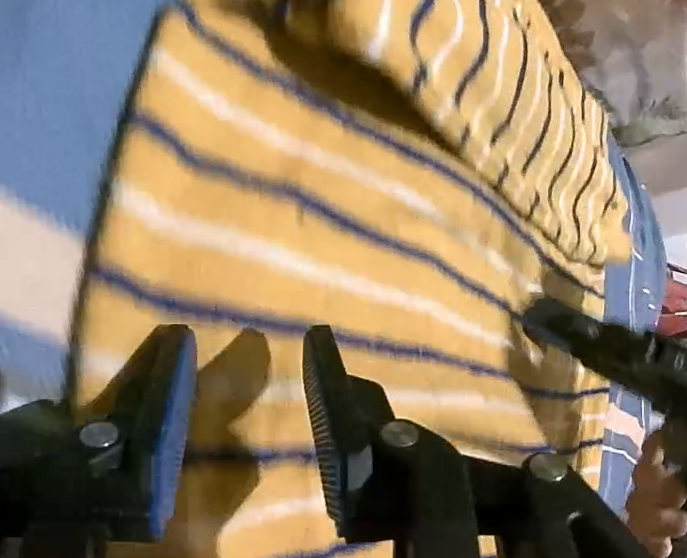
Prompt: How far does the camera sit from the yellow striped shirt at pixel <332, 247>? Round it. Say it as you would aloud.
Response: fifteen centimetres

Prompt: How far does the camera sit from pixel <143, 42>? Round it. Say it as you would aloud.
Response: eleven centimetres

Prompt: How far does the camera sit from pixel <34, 179>? Round it. Say it as you would aloud.
Response: nine centimetres

Prompt: How far does the camera sit from pixel <617, 250>? Round it. Say it as you would aloud.
Response: thirty-six centimetres

Prompt: How far does the camera sit from pixel <355, 135>? Round it. Say it as you would aloud.
Response: sixteen centimetres

Prompt: How far does the camera sit from pixel <202, 499>? Round it. Say it as you would aloud.
Response: eleven centimetres

Prompt: what is distance of pixel <145, 33> to the camera
Round it. Say it as you would aloud.
Response: eleven centimetres

